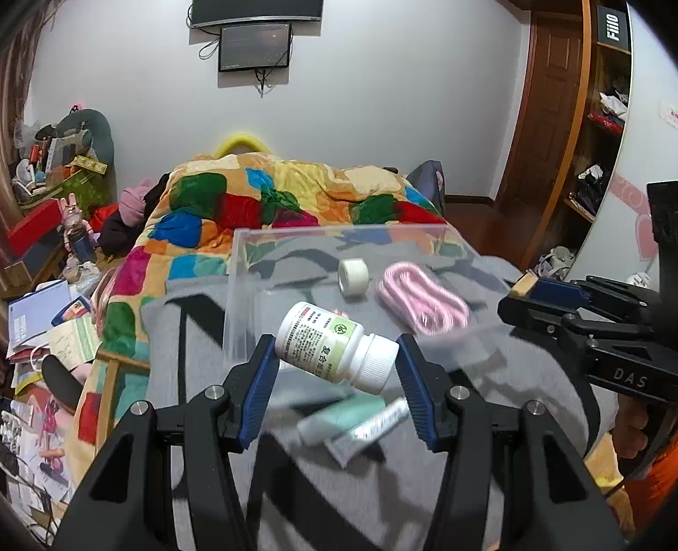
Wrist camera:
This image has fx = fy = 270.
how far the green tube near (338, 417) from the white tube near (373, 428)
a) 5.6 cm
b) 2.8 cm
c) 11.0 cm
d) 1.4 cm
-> b)
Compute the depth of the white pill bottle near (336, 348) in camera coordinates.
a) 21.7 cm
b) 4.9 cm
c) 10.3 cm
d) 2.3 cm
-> c)
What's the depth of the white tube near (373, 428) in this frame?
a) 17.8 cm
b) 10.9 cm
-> a)
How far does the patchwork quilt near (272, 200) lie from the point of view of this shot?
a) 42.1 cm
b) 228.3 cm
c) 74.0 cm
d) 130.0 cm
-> c)
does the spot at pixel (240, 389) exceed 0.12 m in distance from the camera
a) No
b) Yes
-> a)
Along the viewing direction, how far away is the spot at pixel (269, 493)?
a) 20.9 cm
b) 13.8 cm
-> b)
